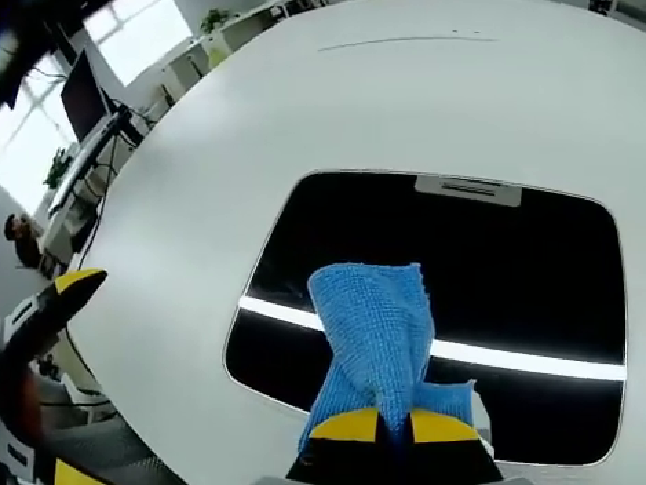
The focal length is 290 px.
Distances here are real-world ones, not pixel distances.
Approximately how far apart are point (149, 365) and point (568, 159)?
0.378 meters

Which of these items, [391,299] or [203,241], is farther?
[203,241]

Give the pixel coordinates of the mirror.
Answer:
(528, 262)

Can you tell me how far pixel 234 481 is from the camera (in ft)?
0.421

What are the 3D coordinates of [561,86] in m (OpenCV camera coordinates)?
(0.242, -0.188, 0.203)

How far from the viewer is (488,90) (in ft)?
0.742

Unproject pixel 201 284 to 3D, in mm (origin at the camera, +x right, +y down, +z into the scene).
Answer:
(-99, 31, 219)

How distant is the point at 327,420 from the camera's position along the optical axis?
0.085 metres

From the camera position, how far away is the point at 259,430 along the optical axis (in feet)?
0.464

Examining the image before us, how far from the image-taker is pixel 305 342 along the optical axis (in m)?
0.156

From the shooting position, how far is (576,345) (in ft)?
0.312

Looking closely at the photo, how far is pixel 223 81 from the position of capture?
0.540m

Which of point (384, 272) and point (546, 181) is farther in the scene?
point (546, 181)

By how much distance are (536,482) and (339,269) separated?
0.480 feet

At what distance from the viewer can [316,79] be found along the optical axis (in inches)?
13.72

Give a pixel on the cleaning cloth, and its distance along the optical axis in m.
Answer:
(373, 324), 0.108 m

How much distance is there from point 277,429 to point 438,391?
9.5 cm

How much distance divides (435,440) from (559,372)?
8.1cm

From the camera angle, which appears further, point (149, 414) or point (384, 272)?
point (149, 414)
